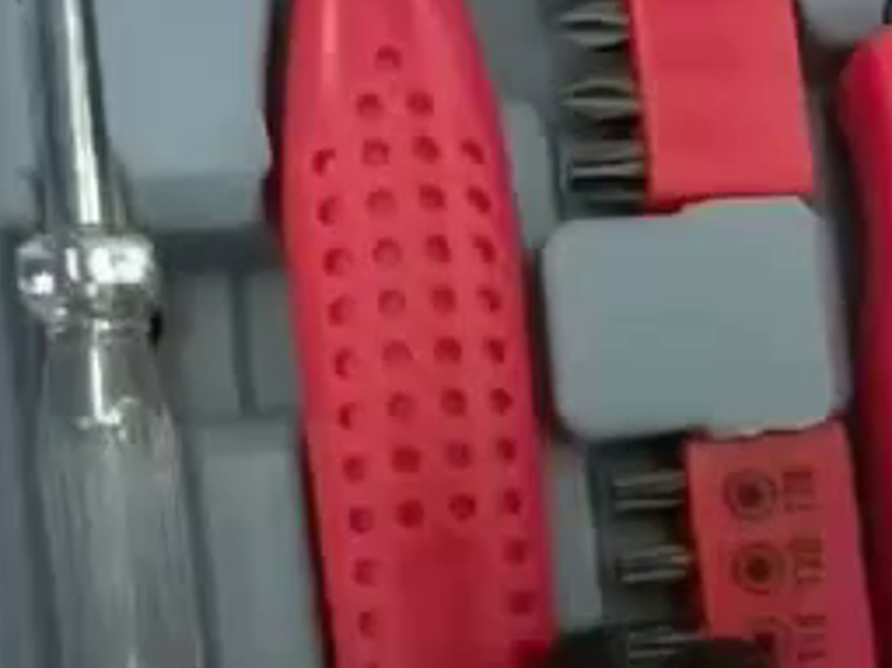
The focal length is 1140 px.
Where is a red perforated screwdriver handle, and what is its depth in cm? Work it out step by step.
Location: (400, 243)
Endpoints: (303, 385), (529, 361)
Span in the image = √((529 - 303)² + (385 - 361)²) = 227 px
Actual span ≈ 2.0 cm
Distance = focal length × actual span / span in the image = 1140 × 2.0 / 227 = 10.0 cm
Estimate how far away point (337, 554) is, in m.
0.099
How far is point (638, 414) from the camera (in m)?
0.104
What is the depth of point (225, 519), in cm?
10.4
